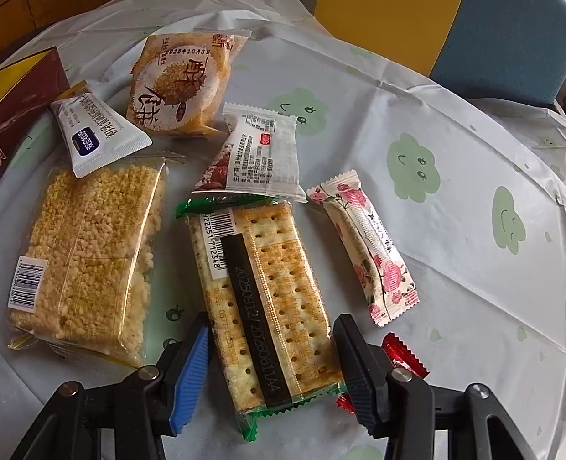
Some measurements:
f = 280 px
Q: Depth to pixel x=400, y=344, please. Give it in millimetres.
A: 114
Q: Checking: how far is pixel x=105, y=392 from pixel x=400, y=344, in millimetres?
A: 120
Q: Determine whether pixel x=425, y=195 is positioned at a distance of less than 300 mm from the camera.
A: Yep.
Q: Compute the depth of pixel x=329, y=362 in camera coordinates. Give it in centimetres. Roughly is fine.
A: 10
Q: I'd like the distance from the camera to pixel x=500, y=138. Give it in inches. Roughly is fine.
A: 9
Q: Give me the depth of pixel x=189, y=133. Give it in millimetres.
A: 149
